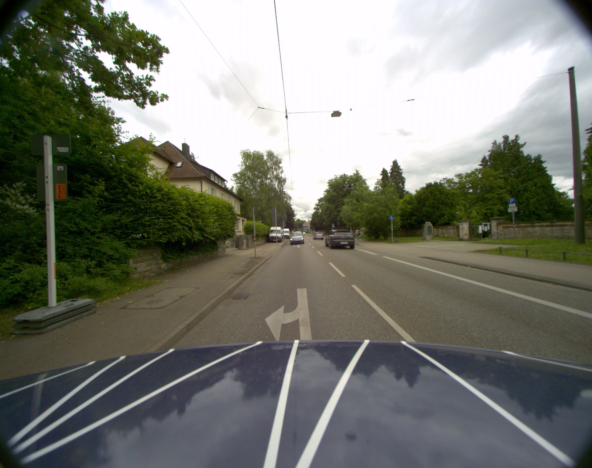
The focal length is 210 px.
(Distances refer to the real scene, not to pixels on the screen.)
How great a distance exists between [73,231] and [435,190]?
3105cm

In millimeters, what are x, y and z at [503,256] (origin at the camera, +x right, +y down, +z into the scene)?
(9319, 893, 9397)

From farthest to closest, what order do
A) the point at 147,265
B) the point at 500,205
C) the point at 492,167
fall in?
the point at 492,167, the point at 500,205, the point at 147,265

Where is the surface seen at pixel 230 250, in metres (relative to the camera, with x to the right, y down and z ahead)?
(-6.52, 1.35, 20.23)

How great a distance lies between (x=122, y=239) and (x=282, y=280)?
502cm

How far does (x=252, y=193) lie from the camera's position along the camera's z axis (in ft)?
113

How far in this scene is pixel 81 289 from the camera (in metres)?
4.38

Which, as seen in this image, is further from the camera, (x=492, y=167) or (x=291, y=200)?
(x=492, y=167)

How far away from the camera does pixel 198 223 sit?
8708 mm

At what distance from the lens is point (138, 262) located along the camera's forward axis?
6.72 m

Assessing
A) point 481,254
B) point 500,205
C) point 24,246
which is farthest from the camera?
point 500,205

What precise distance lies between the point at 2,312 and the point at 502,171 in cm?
6308

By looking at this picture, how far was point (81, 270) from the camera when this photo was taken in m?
4.67

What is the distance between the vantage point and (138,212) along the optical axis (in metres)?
6.29

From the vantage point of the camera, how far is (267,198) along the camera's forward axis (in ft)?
120

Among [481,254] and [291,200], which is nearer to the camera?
[481,254]

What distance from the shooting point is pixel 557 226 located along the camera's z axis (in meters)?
14.2

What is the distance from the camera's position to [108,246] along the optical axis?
5.47m

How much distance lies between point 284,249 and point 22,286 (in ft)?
55.9

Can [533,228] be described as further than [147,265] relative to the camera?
Yes

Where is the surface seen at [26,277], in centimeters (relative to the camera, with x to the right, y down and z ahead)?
(-492, 75, 377)

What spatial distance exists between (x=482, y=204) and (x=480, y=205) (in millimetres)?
3666

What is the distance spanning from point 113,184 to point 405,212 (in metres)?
31.1
